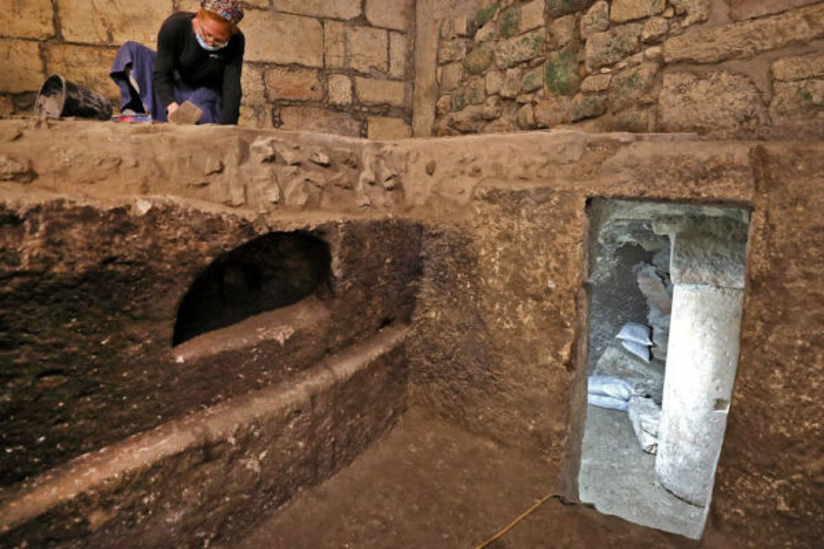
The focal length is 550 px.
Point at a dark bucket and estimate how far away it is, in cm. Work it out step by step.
Position in the image: (70, 100)
Opposite edges: (37, 95), (110, 109)
Size in the image = √((110 - 37)² + (109 - 95)²) = 74 px
Actual size ≈ 32.5 cm
Depth = focal length × actual size / size in the image = 550 × 32.5 / 74 = 241.6 cm
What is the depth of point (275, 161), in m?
2.329
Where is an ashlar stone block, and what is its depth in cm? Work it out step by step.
Position in the image: (709, 103)
Opposite edges: (658, 102), (762, 103)
Size in the image = √((762 - 658)² + (103 - 102)²) = 104 px
Actual size ≈ 57.1 cm
Depth = focal length × actual size / size in the image = 550 × 57.1 / 104 = 302.0 cm
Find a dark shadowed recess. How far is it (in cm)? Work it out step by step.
Position in the image: (254, 282)
Opposite edges: (175, 324), (327, 246)
Size in the image = √((327 - 175)² + (324 - 246)²) = 171 px
Actual size ≈ 74.5 cm
Depth = focal length × actual size / size in the image = 550 × 74.5 / 171 = 239.6 cm
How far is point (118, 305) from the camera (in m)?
1.860
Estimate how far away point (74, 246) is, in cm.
174.7
